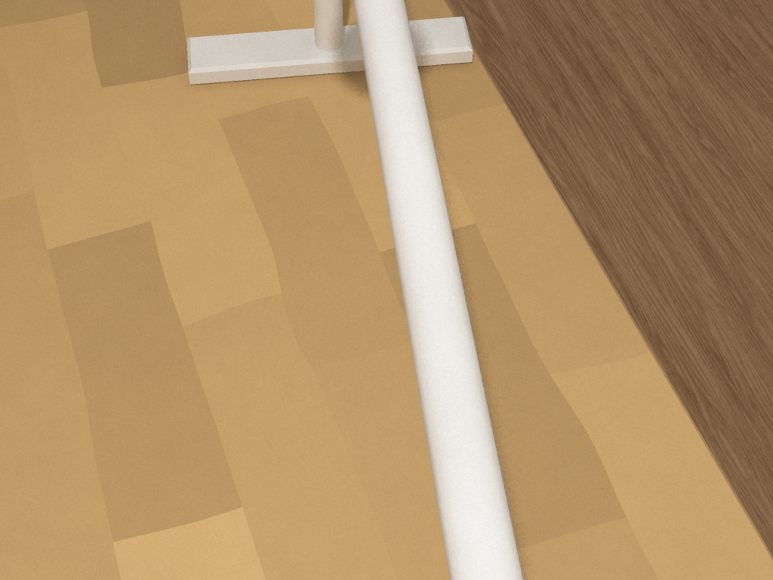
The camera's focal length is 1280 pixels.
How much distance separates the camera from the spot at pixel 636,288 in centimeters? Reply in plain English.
Seen from the camera, the spot at pixel 636,288 lies at a depth of 147.7cm.
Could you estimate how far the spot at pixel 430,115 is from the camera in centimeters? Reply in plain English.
In camera coordinates, the spot at pixel 430,115 has a depth of 70.5cm.
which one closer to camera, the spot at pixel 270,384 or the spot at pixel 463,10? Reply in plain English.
In the depth comparison of the spot at pixel 270,384 and the spot at pixel 463,10, the closer one is the spot at pixel 270,384.
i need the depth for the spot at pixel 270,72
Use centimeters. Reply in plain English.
The spot at pixel 270,72 has a depth from the camera of 71.8cm.
